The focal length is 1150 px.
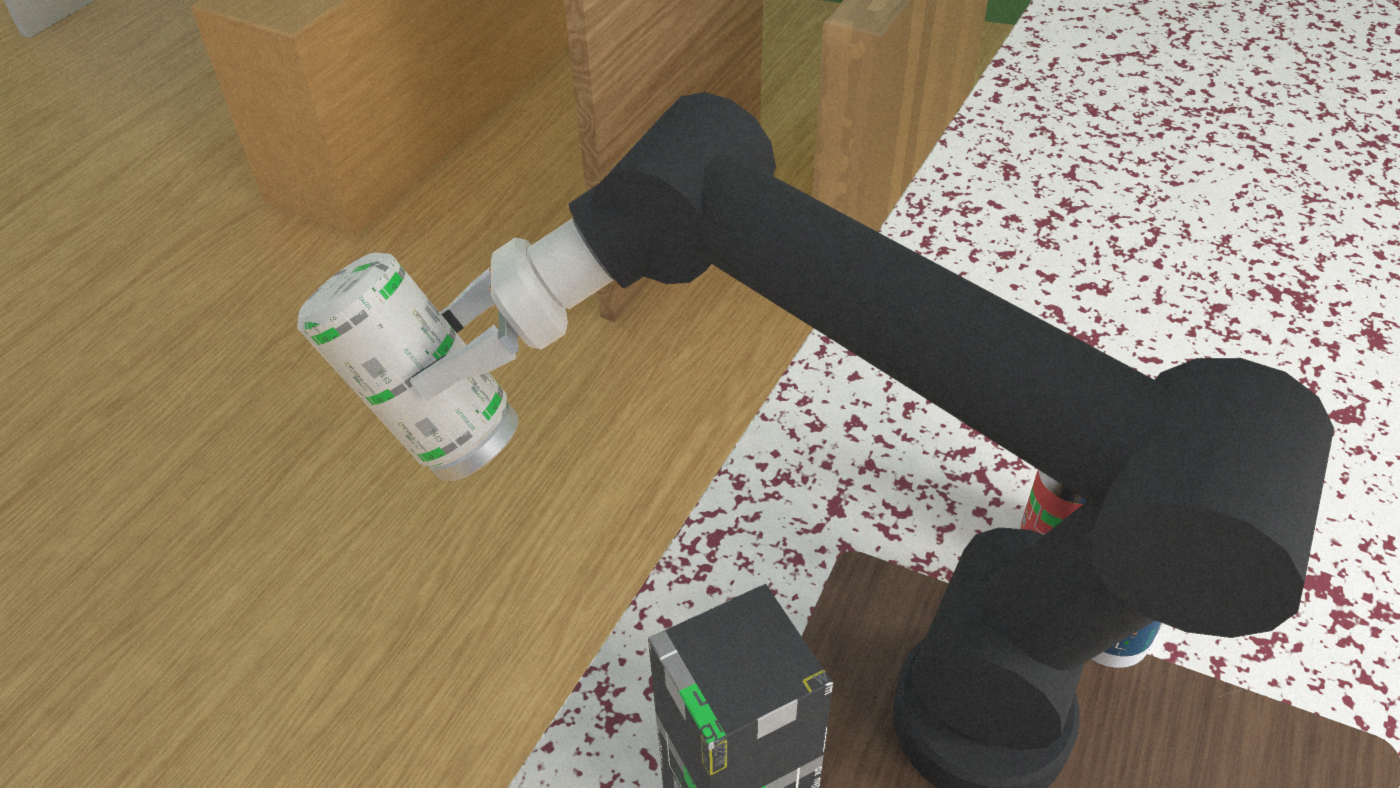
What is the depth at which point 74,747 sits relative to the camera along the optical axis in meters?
1.484

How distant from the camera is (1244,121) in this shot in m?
1.214

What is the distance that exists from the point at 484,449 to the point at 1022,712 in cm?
38.1

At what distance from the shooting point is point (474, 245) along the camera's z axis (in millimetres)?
2146

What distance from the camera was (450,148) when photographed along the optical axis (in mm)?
2340

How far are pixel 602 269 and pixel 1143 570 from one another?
386 millimetres

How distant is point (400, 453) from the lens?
71.15 inches

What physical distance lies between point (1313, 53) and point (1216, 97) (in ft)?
0.519

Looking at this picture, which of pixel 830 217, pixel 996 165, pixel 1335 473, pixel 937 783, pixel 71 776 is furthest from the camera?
pixel 71 776

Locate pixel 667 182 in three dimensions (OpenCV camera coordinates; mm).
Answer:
(-20, -128, 697)

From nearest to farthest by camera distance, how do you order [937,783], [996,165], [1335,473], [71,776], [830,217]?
[830,217]
[937,783]
[1335,473]
[996,165]
[71,776]

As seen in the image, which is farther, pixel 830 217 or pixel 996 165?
pixel 996 165

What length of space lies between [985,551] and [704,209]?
10.45 inches

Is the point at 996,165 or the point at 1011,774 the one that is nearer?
the point at 1011,774

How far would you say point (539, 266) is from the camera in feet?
2.453

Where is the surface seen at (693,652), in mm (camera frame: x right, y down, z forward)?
(-3, 130, 581)

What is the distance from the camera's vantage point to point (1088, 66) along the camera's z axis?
1.291 metres

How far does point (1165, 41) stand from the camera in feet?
4.341

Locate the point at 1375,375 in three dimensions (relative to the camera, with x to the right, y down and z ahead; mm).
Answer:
(565, -15, 965)

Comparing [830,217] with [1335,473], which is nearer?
[830,217]

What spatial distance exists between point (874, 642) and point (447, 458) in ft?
1.050

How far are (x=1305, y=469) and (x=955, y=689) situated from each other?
0.239m

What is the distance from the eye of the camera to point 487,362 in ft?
2.379
